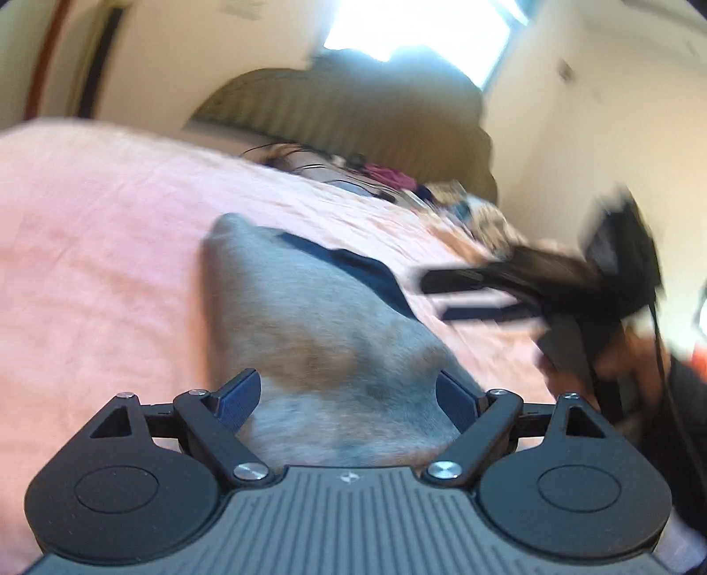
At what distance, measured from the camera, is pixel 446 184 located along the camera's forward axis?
1867 mm

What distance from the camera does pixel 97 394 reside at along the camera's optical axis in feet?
0.455

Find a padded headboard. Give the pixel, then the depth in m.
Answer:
[336, 111], 1.322 m

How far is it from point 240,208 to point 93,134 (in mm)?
392

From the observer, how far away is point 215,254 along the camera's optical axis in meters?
0.276

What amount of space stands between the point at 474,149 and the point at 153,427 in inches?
85.69

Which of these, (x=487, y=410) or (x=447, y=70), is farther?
(x=447, y=70)

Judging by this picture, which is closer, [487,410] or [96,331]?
[487,410]

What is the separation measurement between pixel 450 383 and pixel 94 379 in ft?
0.609

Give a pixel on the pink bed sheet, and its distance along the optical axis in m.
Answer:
(89,274), 0.201 m

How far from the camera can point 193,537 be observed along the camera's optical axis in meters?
0.039

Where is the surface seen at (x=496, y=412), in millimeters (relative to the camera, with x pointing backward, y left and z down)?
(-83, -42, 33)

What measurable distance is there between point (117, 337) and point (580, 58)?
308.8cm

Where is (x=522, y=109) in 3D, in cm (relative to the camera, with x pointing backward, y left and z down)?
(-185.5, -124.0, -132.2)

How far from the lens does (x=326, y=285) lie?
0.262 meters

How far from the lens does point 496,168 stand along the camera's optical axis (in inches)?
82.06

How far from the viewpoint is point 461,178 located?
1.945 metres

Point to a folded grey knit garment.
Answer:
[318,336]

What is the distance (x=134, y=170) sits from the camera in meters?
0.391

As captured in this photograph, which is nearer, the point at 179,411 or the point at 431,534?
the point at 431,534
